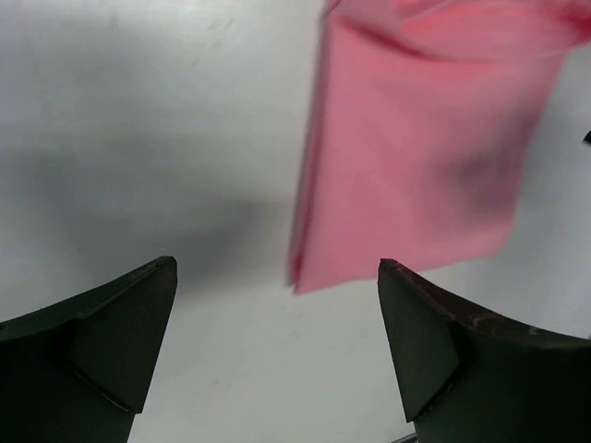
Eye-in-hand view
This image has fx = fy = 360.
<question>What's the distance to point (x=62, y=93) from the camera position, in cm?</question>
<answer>around 15.3 cm</answer>
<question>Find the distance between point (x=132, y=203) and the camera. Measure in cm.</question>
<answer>around 18.7 cm</answer>
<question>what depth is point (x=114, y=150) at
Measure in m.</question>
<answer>around 0.172 m</answer>
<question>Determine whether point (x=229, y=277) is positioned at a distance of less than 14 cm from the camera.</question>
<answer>no</answer>
